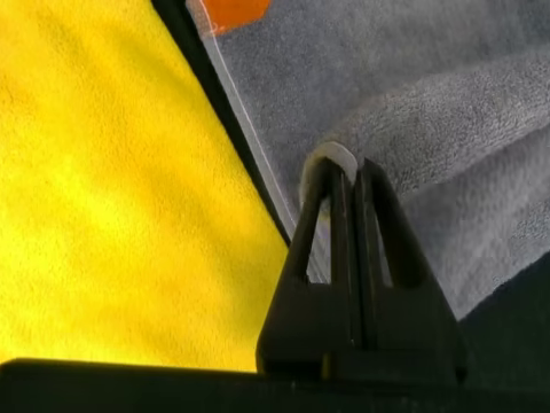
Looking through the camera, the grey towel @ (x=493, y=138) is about 16.2 centimeters away.
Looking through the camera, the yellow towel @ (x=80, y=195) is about 15.6 centimeters away.
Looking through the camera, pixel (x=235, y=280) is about 16.9 centimeters away.
